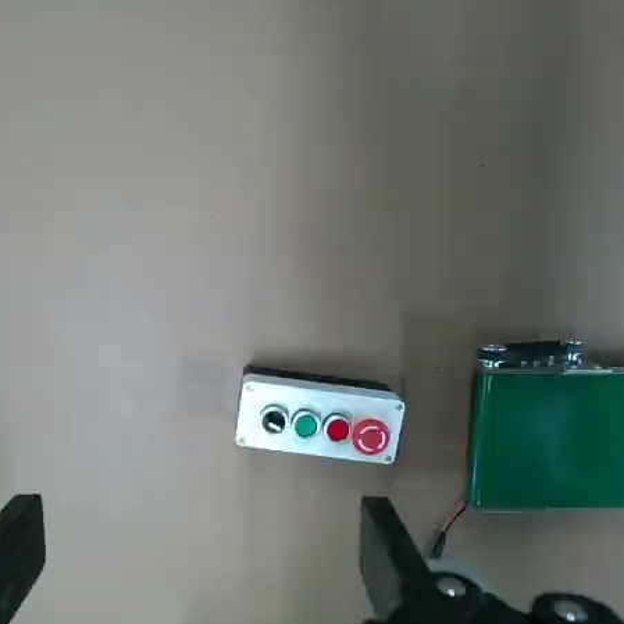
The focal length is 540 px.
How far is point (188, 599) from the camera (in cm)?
67.6
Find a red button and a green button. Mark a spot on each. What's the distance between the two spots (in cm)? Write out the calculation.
Red button: at (373, 432), depth ~ 54.8 cm
Green button: at (305, 420), depth ~ 55.4 cm
Gap in the image plane ~ 7.0 cm
Depth gap = 55.4 - 54.8 = 0.6 cm
Total distance = sqrt(gap in the image plane**2 + depth gap**2) = sqrt(7.0**2 + 0.6**2) = 7.0 cm
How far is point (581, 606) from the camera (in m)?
0.088
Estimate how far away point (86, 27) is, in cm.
55.4
